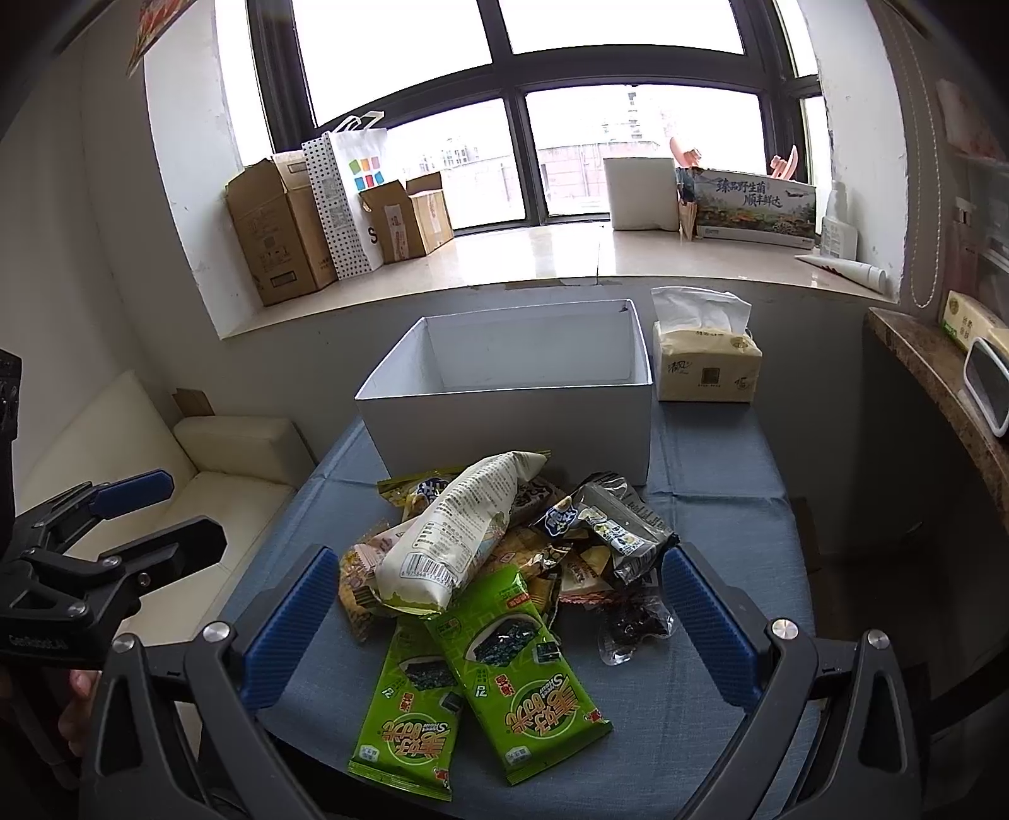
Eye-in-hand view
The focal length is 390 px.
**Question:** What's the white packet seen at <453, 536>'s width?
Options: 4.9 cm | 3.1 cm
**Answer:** 4.9 cm

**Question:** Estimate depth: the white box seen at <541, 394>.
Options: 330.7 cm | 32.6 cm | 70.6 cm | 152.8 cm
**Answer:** 32.6 cm

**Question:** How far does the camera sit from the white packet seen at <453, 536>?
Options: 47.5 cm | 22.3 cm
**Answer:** 22.3 cm

